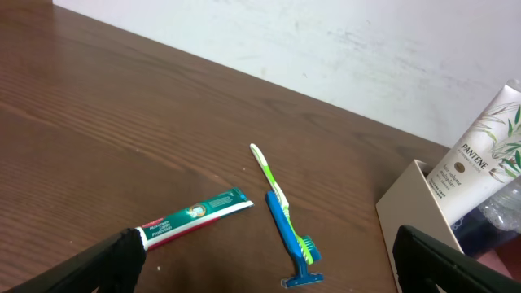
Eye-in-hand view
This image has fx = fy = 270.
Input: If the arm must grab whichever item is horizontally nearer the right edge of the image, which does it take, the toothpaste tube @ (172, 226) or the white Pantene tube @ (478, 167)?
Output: the white Pantene tube
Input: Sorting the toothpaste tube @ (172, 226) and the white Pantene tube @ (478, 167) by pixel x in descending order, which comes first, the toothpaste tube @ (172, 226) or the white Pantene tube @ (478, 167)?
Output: the white Pantene tube
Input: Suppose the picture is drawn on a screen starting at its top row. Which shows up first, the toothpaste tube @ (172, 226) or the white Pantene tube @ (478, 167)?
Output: the white Pantene tube
